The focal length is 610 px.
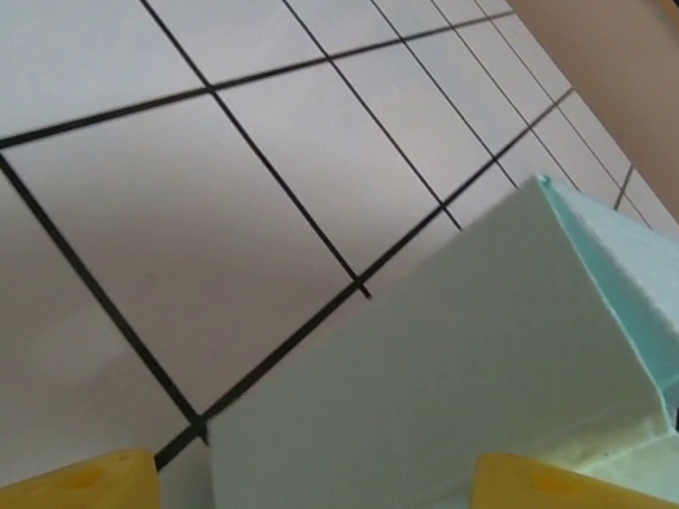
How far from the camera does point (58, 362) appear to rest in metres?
0.15

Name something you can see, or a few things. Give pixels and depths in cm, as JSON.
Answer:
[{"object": "white tiled floor", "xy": [48, 70], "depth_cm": 19.8}]

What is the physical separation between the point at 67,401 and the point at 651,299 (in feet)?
0.43

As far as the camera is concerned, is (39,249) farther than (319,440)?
Yes

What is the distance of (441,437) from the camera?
0.11m

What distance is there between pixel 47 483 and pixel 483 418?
66 mm

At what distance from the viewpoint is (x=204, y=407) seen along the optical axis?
176mm

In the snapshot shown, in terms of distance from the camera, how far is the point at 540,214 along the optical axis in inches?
4.20

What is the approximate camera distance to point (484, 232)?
11.5cm

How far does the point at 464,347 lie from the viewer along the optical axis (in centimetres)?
10.9

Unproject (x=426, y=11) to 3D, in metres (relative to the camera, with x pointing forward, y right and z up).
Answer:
(0.467, 0.065, 0.184)

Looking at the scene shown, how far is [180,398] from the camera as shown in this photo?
0.17 m

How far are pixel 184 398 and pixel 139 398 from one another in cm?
1.4

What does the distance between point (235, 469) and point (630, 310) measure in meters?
0.10

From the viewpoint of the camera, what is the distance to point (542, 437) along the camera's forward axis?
0.306 feet

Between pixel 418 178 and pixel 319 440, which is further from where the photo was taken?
pixel 418 178

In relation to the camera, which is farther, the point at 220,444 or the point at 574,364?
the point at 220,444

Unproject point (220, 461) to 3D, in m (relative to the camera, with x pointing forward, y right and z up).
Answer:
(0.157, -0.031, -0.054)
